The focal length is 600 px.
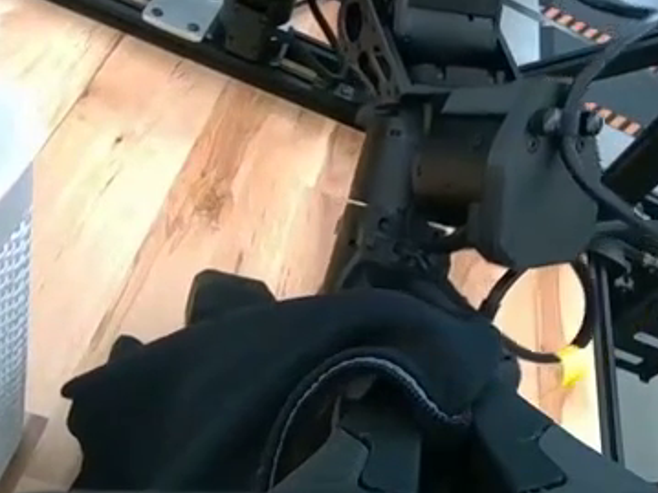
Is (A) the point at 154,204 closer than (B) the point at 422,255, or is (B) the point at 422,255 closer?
(B) the point at 422,255

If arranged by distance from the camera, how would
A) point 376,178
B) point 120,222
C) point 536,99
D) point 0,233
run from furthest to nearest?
point 120,222 → point 376,178 → point 536,99 → point 0,233

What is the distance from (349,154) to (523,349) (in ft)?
0.732

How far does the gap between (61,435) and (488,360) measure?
301 mm

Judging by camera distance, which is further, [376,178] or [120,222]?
[120,222]

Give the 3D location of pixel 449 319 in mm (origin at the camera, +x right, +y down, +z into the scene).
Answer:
(21, 12, 99)

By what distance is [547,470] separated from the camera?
0.197ft

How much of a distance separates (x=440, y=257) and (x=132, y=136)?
0.913 ft

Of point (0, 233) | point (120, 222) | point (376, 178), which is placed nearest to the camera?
point (0, 233)

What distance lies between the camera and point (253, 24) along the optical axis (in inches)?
19.37

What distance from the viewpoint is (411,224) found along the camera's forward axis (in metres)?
0.286

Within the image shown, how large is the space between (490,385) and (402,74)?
0.681 ft

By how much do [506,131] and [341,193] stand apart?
27.6cm

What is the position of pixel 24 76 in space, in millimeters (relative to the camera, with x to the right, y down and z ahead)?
(-223, -125, 461)

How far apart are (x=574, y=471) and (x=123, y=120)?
46.2cm

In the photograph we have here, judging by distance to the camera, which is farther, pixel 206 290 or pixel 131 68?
pixel 131 68

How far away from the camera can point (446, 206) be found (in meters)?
0.257

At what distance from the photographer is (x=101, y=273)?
0.389m

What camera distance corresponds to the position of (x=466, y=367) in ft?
0.290

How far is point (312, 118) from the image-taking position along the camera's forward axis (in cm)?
53.9

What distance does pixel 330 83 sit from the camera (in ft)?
1.764

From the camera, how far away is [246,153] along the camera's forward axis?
488mm

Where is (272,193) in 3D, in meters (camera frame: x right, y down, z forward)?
(-0.043, -0.041, 0.474)
